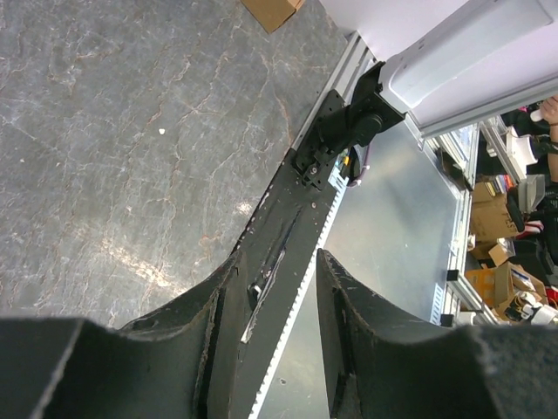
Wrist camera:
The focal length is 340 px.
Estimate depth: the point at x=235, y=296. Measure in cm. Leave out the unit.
11.6

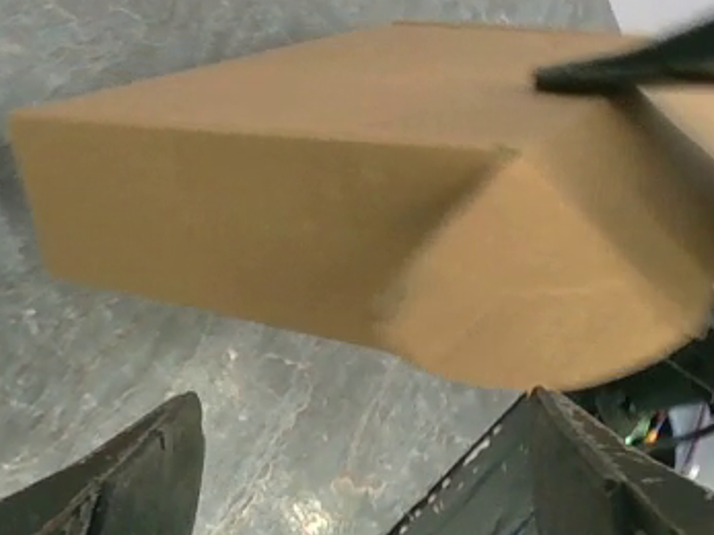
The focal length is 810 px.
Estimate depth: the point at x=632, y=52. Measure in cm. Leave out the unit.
23.9

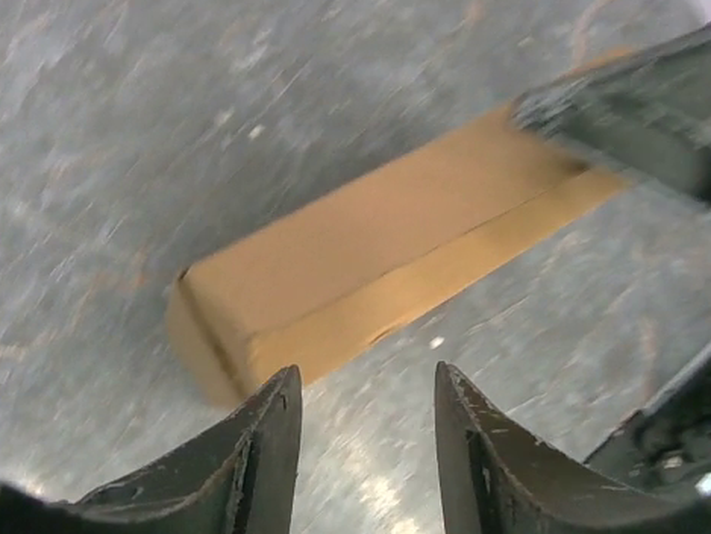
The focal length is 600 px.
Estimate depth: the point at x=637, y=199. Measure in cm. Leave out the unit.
54.4

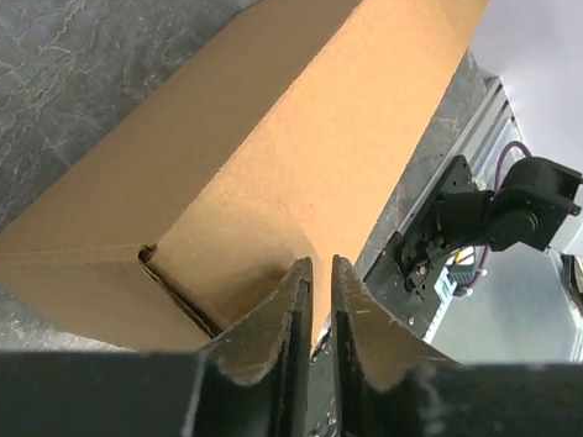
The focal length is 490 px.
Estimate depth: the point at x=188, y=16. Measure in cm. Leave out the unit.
35.0

